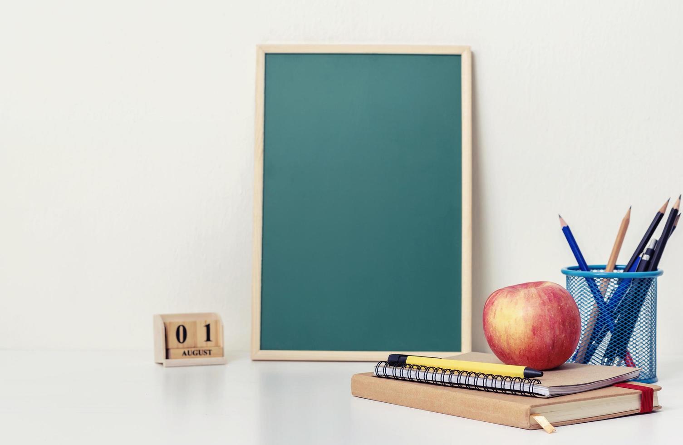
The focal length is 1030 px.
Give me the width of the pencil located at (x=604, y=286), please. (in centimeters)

0.6 centimeters.

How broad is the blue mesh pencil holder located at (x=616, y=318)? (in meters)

0.094 meters.

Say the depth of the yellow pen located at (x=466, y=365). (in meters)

0.800 meters.

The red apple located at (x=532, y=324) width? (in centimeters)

7.8 centimeters.

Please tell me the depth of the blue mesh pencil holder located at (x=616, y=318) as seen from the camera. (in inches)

35.7 inches.

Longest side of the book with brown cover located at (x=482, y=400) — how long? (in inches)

9.1 inches.

